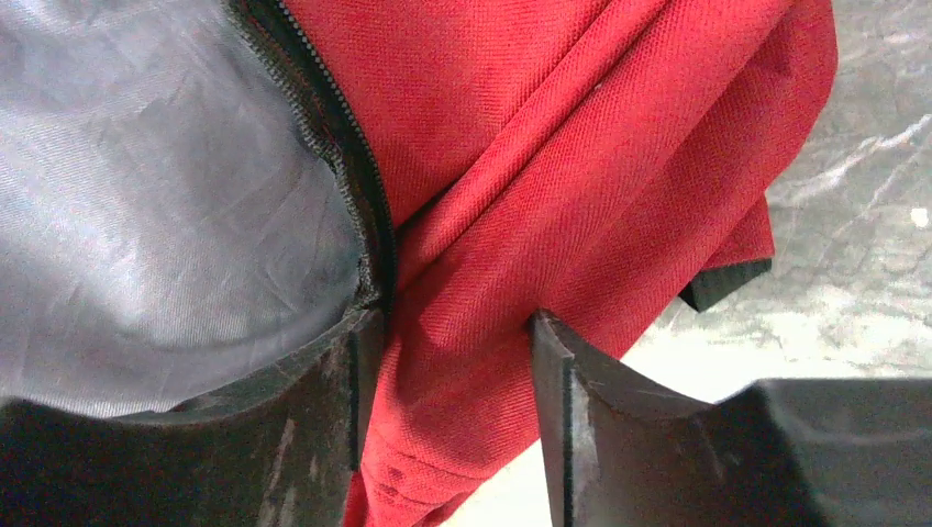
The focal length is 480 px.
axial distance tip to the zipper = 0.8 cm
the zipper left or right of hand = left
